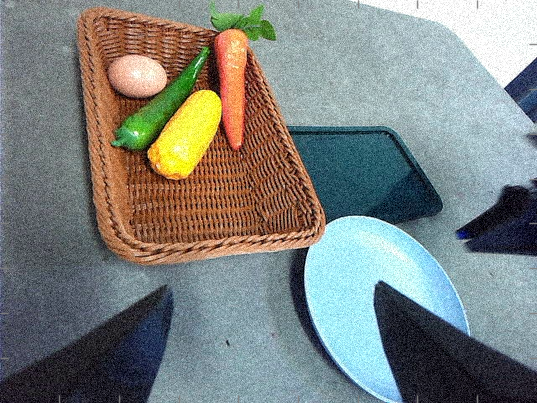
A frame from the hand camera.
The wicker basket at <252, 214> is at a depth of 0.405 m.
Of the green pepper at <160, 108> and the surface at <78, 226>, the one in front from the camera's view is the surface at <78, 226>.
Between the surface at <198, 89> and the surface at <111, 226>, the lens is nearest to the surface at <111, 226>.
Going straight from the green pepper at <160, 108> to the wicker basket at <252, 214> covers 0.144 m.
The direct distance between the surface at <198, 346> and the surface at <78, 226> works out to 0.146 m.
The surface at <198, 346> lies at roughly 0.314 m from the camera.
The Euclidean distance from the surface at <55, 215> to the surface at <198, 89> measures 0.232 m.
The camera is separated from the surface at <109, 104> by 0.380 m.
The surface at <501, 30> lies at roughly 1.063 m from the camera.
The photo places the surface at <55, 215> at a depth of 0.328 m.
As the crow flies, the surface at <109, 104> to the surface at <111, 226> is 0.164 m.
